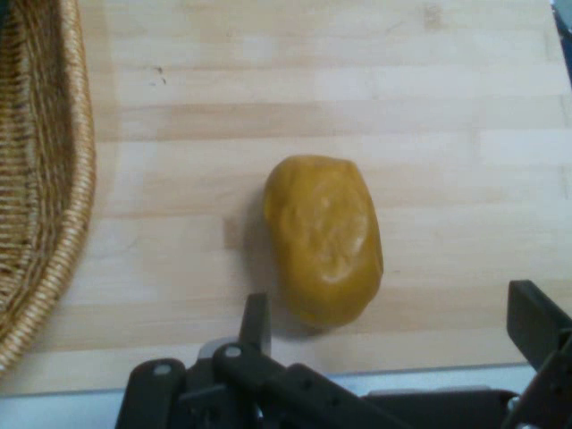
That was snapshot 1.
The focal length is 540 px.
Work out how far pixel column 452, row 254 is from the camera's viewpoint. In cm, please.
31.4 cm
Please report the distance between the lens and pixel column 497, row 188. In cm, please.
32.9 cm
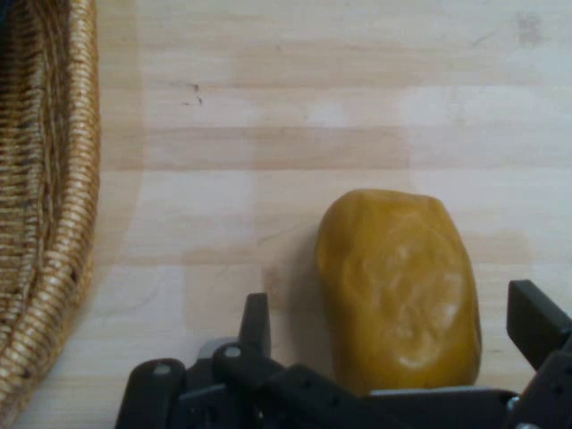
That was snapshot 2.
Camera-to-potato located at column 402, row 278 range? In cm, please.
18.8 cm
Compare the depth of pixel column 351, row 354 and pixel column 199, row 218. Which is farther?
Pixel column 199, row 218
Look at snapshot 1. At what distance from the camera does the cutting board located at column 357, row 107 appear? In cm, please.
33.9 cm
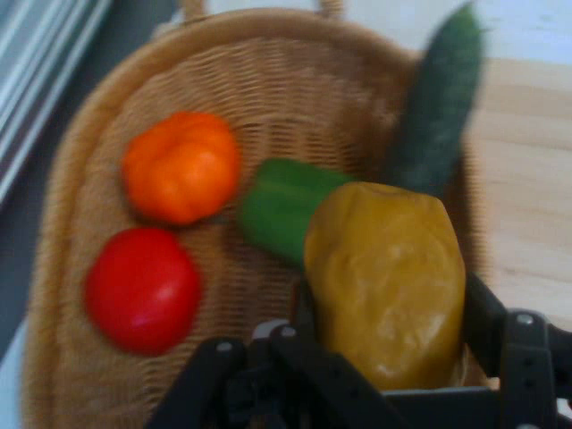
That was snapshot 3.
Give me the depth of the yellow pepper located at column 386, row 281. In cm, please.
15.4 cm
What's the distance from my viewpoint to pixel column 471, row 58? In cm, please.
27.9 cm
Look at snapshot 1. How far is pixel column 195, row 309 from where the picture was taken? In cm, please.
29.3 cm
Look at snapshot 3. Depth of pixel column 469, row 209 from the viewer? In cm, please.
30.9 cm
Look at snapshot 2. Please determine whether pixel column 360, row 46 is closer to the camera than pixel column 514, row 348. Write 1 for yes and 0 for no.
0
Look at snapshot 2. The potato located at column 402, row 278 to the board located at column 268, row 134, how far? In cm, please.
11.3 cm
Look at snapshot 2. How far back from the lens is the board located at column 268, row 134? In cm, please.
26.8 cm
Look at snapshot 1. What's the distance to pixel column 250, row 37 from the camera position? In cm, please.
34.8 cm
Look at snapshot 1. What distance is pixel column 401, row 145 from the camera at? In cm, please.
33.3 cm
